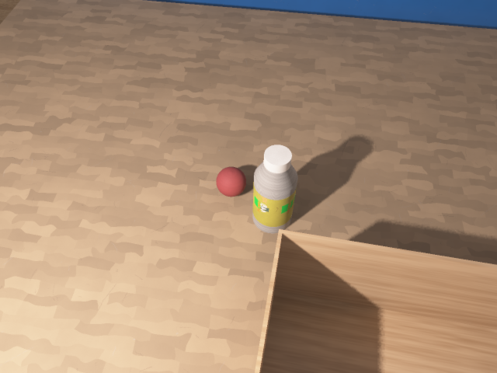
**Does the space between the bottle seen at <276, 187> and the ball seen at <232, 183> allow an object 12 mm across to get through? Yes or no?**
Yes.

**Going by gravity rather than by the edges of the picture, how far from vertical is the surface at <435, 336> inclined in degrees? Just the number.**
90

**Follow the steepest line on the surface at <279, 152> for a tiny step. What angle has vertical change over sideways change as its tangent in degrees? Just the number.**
0

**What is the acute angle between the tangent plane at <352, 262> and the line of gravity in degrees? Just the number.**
0

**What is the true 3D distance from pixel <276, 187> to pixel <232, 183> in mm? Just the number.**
90

